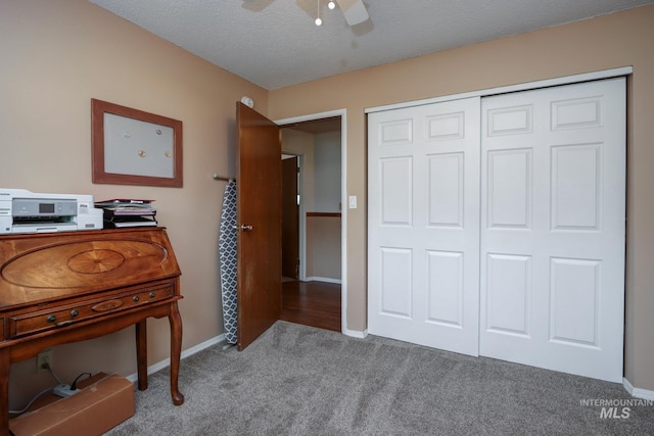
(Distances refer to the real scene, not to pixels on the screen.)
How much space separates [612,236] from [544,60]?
125 centimetres

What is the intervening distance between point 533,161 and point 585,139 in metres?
0.31

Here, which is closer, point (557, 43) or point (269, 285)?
point (557, 43)

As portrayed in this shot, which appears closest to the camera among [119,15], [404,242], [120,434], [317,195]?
[120,434]

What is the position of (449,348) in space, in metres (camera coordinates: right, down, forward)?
(0.97, 1.04, 2.51)

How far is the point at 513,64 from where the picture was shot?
88.2 inches

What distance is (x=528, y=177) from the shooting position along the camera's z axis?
224 centimetres

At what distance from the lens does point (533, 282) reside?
2250mm

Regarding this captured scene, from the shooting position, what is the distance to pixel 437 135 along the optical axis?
2.51 metres

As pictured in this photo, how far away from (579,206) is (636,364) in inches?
39.2

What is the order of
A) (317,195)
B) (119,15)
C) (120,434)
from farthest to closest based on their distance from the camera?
(317,195)
(119,15)
(120,434)

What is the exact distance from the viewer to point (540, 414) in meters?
1.75

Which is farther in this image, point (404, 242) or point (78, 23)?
point (404, 242)

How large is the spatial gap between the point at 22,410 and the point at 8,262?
0.90 m

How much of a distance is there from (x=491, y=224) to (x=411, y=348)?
117cm

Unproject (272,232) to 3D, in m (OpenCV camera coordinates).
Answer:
(-0.53, 0.14, 3.03)

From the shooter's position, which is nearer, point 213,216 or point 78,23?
point 78,23

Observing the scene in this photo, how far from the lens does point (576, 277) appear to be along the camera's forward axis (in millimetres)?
2129

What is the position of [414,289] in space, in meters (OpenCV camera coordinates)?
(0.74, 0.60, 2.65)

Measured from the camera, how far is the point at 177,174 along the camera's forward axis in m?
2.35

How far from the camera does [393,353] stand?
2479 mm

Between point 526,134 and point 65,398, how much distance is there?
3168 millimetres

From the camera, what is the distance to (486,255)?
240 cm
